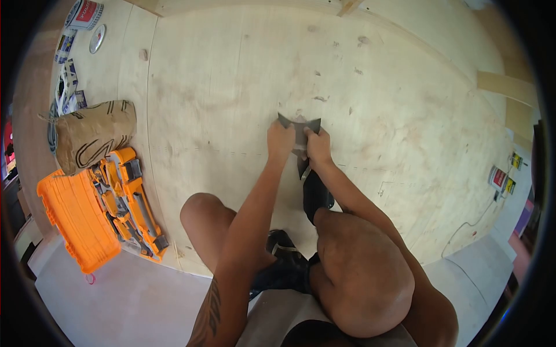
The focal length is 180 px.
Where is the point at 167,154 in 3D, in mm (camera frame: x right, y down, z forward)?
(-377, -39, 535)

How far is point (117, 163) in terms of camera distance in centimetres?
43.8

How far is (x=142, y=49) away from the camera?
1.269ft

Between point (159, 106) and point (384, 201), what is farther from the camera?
point (384, 201)

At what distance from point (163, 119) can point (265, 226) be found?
0.47 meters

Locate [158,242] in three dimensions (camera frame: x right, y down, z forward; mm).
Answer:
(-520, 340, 608)

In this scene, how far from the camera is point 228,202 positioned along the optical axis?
0.60m

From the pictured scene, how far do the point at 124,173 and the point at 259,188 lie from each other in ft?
1.72

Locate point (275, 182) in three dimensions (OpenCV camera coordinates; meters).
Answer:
(0.000, 0.034, 0.364)

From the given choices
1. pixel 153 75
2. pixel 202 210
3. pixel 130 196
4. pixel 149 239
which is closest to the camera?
pixel 202 210

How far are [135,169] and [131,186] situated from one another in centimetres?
6.4

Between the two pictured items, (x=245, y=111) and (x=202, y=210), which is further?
(x=245, y=111)

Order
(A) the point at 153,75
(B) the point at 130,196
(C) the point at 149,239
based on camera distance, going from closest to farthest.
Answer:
(A) the point at 153,75
(B) the point at 130,196
(C) the point at 149,239

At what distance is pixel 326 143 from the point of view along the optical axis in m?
0.42

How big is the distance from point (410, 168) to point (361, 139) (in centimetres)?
27.5

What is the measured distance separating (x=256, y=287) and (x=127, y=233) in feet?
2.09

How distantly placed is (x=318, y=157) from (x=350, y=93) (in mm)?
231

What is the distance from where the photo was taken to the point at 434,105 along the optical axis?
0.45 m

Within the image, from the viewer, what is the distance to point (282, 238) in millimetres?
642

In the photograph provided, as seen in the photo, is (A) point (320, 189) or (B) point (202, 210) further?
(A) point (320, 189)

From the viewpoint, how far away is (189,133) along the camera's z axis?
51.0 centimetres

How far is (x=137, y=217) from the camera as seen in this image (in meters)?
0.52

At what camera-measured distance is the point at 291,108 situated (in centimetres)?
48.6
